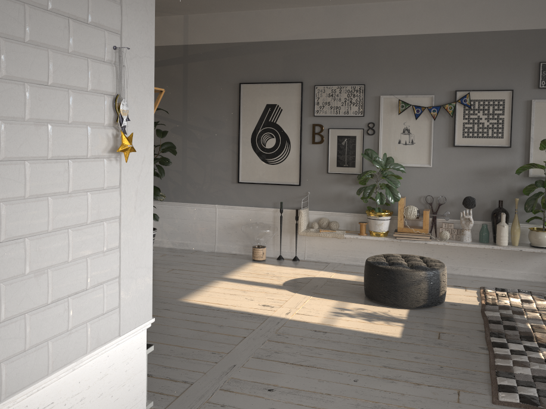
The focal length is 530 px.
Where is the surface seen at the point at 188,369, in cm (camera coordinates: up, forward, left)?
(-100, 330, 52)

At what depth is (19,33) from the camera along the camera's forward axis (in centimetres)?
157

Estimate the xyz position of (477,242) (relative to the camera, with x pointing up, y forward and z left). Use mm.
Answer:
(-399, 5524, -2141)

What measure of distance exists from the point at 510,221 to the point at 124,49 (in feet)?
15.6

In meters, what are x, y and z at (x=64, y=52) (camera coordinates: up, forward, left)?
(0.51, 1.76, 0.70)

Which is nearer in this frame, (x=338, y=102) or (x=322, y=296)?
(x=322, y=296)

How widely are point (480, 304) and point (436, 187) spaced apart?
152cm

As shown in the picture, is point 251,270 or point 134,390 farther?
point 251,270

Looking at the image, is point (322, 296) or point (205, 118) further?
point (205, 118)

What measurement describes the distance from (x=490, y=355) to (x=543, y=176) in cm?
263

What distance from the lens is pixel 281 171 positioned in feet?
20.8

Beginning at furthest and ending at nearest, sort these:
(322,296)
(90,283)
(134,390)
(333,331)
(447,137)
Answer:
(447,137) → (322,296) → (333,331) → (134,390) → (90,283)

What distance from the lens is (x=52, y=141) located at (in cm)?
173

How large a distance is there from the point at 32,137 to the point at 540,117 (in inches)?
202

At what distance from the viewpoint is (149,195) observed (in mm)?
2295

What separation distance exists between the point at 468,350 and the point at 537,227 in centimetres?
238

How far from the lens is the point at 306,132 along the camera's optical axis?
621 centimetres

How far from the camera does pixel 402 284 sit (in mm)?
4480

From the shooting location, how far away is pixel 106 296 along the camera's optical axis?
2.07 m

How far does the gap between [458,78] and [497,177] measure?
1139 millimetres

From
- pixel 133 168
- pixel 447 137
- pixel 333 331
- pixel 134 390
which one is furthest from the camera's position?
pixel 447 137

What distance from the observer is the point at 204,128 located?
6.66 m

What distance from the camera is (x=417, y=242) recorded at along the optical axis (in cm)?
562
